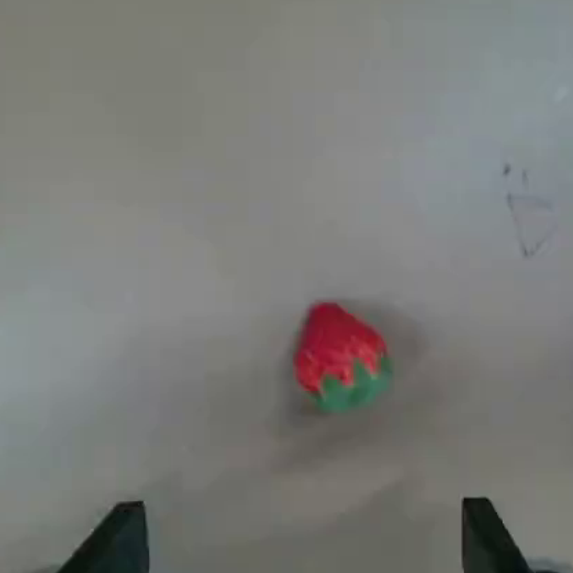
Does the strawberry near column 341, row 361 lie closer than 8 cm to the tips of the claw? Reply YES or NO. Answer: YES
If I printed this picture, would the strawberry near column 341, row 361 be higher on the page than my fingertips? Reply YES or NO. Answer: YES
